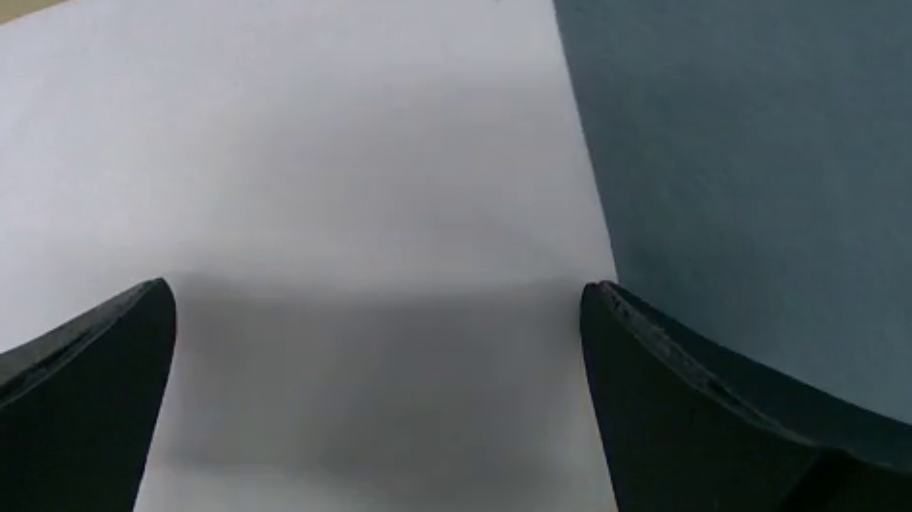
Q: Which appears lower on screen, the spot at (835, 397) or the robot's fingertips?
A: the spot at (835, 397)
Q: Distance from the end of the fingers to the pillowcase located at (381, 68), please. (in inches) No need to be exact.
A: 2
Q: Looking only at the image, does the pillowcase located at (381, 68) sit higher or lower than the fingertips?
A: higher
